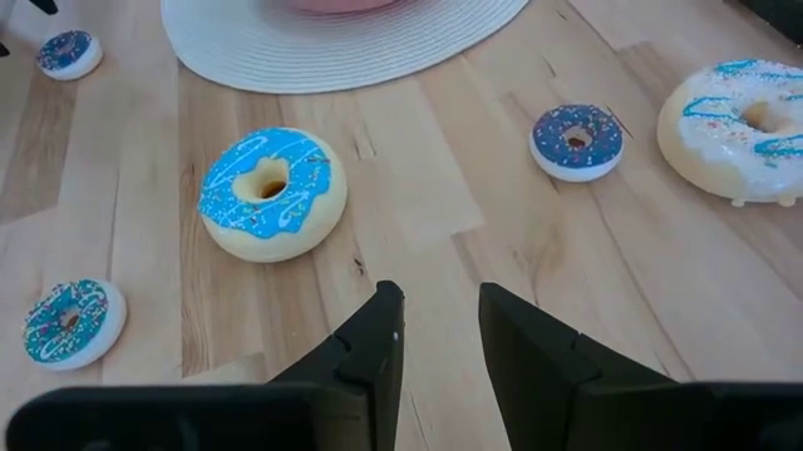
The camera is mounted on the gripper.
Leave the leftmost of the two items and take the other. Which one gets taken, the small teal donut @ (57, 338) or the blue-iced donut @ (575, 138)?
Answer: the blue-iced donut
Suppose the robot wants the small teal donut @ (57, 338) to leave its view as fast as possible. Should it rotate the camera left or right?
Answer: right
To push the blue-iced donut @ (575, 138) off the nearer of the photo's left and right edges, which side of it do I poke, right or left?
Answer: left
